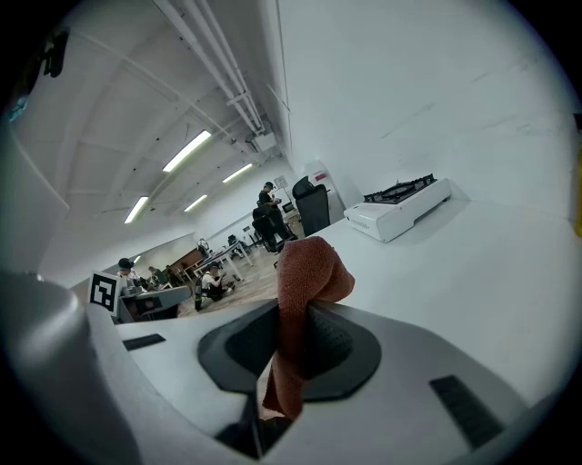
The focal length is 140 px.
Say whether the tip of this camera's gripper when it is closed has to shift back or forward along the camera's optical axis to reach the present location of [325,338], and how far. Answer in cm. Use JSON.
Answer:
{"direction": "back", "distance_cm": 3.2}

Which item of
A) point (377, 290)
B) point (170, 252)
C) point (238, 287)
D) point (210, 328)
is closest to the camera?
point (210, 328)

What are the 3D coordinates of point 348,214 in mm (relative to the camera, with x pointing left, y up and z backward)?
(-234, 76, -548)

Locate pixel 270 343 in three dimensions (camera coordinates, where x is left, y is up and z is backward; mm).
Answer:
(16, -82, -84)

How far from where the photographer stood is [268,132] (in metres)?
3.047

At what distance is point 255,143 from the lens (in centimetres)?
328.5

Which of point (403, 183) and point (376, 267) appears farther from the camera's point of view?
point (403, 183)

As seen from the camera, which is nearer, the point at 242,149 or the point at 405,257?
the point at 405,257

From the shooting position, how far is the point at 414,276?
21.2cm

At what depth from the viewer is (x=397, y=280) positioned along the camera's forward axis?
23.2 centimetres

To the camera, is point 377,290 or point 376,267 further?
point 376,267

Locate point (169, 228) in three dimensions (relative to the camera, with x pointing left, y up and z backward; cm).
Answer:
(472.7, 17.6, -423.0)

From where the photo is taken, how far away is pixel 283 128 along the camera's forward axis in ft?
8.197

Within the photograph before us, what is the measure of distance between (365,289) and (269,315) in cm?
25.7

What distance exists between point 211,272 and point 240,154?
12.054ft

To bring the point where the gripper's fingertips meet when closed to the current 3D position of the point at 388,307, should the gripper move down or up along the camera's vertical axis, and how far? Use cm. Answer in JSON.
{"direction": "down", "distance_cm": 7.8}

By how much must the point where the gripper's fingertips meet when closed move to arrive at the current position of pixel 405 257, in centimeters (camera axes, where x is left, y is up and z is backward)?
(-27.2, -0.5, -16.2)

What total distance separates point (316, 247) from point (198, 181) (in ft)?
17.659

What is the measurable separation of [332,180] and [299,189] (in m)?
0.510

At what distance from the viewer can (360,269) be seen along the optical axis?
0.328m

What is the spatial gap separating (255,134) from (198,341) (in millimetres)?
3864

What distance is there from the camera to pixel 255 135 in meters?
2.942

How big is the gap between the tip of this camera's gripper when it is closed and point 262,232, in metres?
2.211

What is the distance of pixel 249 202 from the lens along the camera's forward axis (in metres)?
4.726

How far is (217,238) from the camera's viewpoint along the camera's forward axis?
4763 mm

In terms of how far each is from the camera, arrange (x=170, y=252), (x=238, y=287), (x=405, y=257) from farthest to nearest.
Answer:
1. (x=170, y=252)
2. (x=238, y=287)
3. (x=405, y=257)

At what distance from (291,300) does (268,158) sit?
5.421 meters
